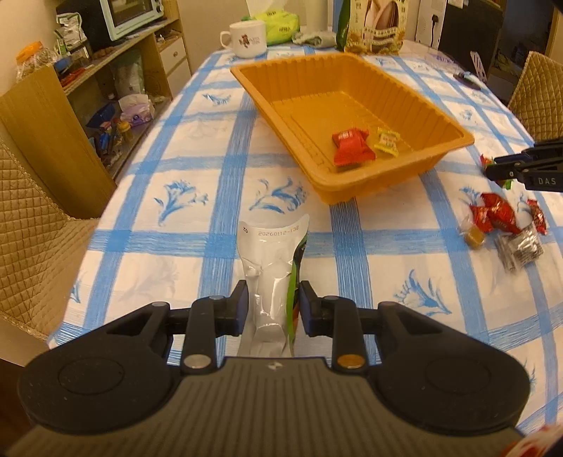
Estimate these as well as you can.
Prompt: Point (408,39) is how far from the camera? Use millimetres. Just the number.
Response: 964

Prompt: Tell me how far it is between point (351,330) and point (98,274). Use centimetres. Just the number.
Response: 25.3

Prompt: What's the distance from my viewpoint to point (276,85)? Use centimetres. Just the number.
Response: 36.1

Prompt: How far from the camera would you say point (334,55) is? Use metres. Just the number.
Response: 0.360

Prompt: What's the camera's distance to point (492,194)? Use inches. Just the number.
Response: 9.4

